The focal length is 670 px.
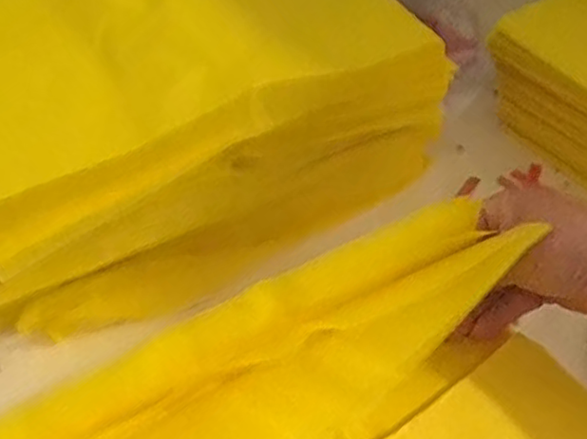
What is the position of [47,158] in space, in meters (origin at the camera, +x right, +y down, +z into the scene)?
(-0.147, -0.037, 0.426)

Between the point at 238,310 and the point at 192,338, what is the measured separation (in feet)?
0.080

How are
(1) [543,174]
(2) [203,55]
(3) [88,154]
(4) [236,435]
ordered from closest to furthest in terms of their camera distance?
(4) [236,435], (3) [88,154], (2) [203,55], (1) [543,174]

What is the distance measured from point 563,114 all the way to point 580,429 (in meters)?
0.317

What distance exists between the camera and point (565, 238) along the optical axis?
32.2cm

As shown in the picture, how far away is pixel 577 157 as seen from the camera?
57.3 cm

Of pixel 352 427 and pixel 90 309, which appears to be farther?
pixel 90 309

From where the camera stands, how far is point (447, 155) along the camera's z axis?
0.634 metres

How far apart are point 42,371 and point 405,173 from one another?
321mm

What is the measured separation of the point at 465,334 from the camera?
375mm

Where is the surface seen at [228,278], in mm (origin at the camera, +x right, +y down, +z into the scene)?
(-51, 47, 540)

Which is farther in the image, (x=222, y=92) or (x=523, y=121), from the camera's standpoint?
(x=523, y=121)

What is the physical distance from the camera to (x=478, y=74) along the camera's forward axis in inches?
26.74

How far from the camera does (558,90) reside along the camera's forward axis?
54.1 centimetres

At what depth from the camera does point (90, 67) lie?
490 mm

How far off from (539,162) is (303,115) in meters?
0.268

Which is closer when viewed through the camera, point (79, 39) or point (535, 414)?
point (535, 414)

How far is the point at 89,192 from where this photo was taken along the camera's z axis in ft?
1.408

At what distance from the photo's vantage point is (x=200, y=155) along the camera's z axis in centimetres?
45.9

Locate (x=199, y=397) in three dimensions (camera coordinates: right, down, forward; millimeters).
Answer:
(-43, 83, 318)

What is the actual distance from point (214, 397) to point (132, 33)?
310 millimetres

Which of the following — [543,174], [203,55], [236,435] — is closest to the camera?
[236,435]

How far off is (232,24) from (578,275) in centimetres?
32.1
